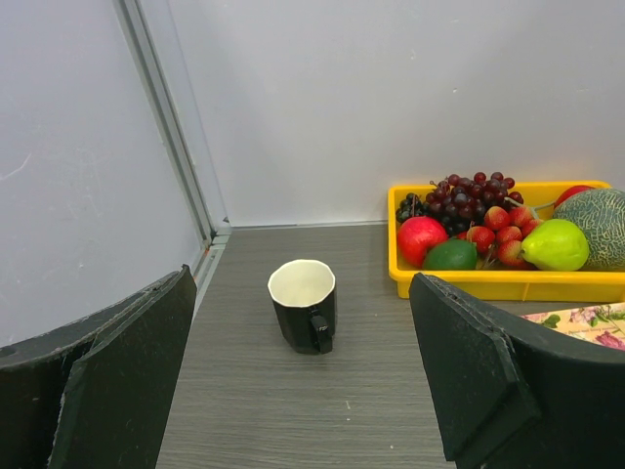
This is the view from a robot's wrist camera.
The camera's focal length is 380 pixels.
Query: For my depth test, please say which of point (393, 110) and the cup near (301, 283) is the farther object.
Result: point (393, 110)
